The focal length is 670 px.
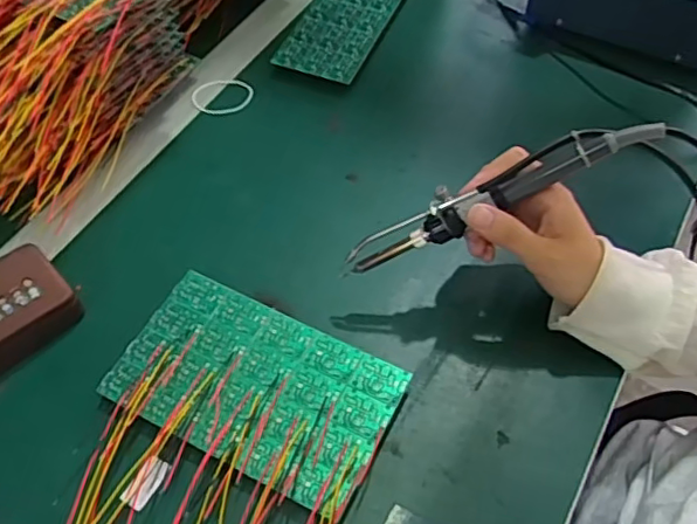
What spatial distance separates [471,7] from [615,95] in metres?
0.175

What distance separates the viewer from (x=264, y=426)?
40.9 cm

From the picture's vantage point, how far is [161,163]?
0.554 m

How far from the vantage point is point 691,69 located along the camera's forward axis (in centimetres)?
57.9

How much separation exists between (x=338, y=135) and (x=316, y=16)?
146mm

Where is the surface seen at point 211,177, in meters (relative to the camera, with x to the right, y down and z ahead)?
(-0.110, -0.068, 0.535)

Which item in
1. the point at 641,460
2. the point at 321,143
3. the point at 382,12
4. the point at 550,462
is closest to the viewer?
the point at 550,462

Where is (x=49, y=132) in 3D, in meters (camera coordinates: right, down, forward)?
(-0.217, -0.094, 0.484)

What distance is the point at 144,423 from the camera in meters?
0.412

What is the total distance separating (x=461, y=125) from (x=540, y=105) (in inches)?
2.86

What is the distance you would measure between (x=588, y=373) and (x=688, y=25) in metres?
0.325

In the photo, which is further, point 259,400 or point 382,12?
point 382,12

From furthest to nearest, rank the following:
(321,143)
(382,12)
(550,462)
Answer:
(382,12)
(321,143)
(550,462)

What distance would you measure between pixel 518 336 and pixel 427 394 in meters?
0.078

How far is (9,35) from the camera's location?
0.441m

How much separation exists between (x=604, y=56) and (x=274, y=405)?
41.5 cm

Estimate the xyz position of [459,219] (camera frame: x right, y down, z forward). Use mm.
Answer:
(69, -27, 415)

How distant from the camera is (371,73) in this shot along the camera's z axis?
596mm

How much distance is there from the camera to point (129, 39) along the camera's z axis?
0.511m

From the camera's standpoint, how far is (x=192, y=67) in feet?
1.981

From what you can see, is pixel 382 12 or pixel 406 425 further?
pixel 382 12

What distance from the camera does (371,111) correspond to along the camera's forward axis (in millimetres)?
572
